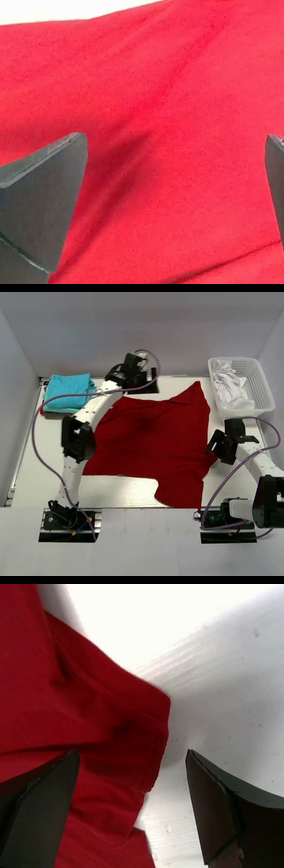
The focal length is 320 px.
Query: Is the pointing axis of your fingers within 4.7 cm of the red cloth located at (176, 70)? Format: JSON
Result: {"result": false}
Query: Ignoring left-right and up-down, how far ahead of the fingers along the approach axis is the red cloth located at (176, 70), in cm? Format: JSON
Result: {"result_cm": 14.7}
